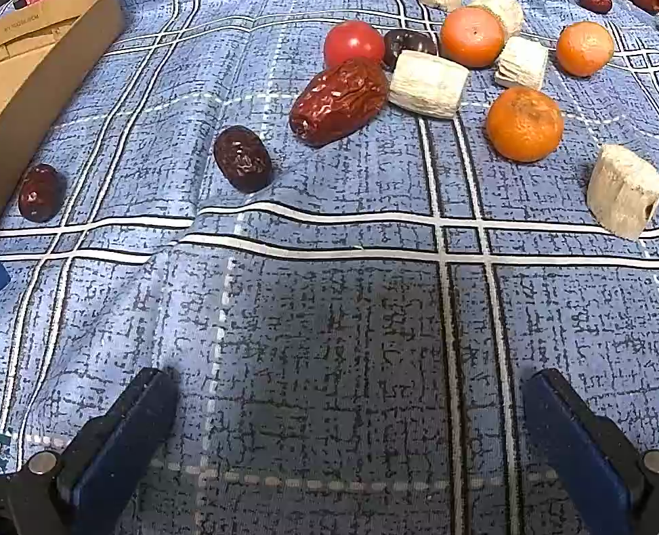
In terms of distance to the camera, between the spot at (263, 459) and the spot at (545, 141) the larger belongs to the spot at (545, 141).
In terms of distance to the camera, between the spot at (414, 110) and the spot at (277, 360) the larger belongs to the spot at (414, 110).
The camera is separated from the spot at (517, 404) by 10.7 centimeters.
